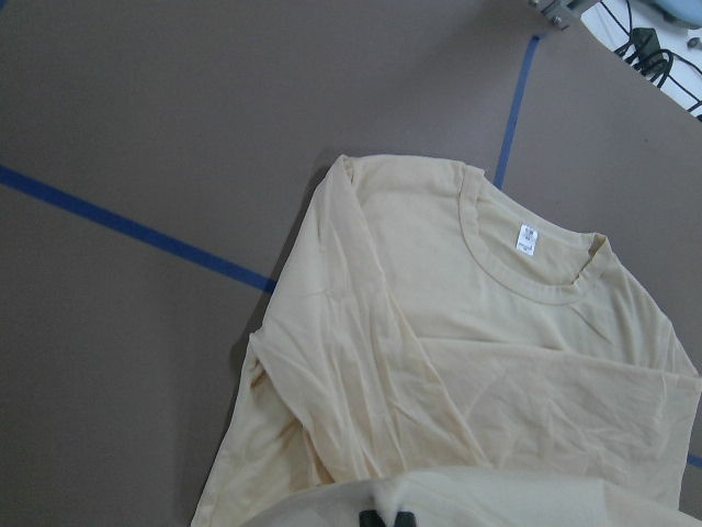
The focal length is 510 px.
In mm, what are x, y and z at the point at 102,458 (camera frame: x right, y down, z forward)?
(-149, 115, 304)

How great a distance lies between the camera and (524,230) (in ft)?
1.573

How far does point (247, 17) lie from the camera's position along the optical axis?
0.391 metres

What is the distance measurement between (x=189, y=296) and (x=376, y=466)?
0.179 meters

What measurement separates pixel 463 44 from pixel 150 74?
0.947ft

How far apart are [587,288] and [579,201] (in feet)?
0.295

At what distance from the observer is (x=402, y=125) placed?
439 millimetres

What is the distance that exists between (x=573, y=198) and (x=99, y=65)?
0.436 m

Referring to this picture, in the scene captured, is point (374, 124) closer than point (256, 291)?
No

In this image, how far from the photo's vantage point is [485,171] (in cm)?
47.2

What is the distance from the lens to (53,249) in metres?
0.310

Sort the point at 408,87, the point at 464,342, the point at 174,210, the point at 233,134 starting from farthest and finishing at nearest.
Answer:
the point at 408,87 > the point at 464,342 > the point at 233,134 > the point at 174,210

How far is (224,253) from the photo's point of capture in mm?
355

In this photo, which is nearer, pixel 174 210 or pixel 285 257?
pixel 174 210

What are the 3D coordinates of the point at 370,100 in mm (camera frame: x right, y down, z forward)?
(16, -139, 428)

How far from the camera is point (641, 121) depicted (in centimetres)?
58.7

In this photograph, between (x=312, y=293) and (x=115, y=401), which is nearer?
(x=115, y=401)

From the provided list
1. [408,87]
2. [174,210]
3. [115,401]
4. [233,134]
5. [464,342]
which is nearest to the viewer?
[115,401]

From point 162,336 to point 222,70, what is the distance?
0.196 meters

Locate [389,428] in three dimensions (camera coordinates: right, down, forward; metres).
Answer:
(0.028, 0.119, 0.374)

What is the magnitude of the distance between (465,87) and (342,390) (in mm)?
300

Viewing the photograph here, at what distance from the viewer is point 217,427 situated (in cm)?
33.5

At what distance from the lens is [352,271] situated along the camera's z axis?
384mm
